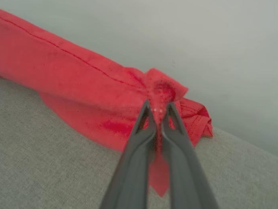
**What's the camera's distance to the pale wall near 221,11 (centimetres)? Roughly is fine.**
30 cm

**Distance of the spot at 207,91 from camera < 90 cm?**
yes

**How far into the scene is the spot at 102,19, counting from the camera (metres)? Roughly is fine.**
0.44 m

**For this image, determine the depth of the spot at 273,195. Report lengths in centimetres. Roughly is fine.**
21 cm

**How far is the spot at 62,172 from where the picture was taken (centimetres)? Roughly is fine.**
22 cm

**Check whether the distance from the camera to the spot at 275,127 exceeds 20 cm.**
yes

